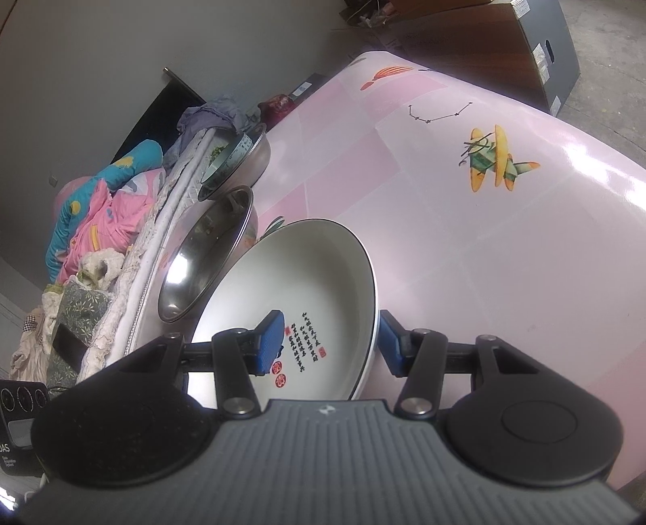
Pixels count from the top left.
Question: In terms of distance to the camera, which is greater: the plate near (307, 279) or the spot at (302, 48)?
Answer: the spot at (302, 48)

Question: Tell me the distance from the camera to the spot at (585, 241). Use m. Round it.
Answer: around 0.11m

Question: Which is farther from the spot the photo was taken from, the spot at (391, 168) or the spot at (572, 206)?
Answer: the spot at (391, 168)

Question: From where the camera is, is the spot at (142, 154) the more distant one compared to the spot at (526, 183)? Reply YES or NO.
Answer: YES

Question: Find the distance between the spot at (250, 72) and the camera. Use m. Round it.
Answer: around 1.67m

Question: Straight-line distance, the spot at (526, 183) to the plate near (307, 279) in m? Round it.
Answer: around 0.15m

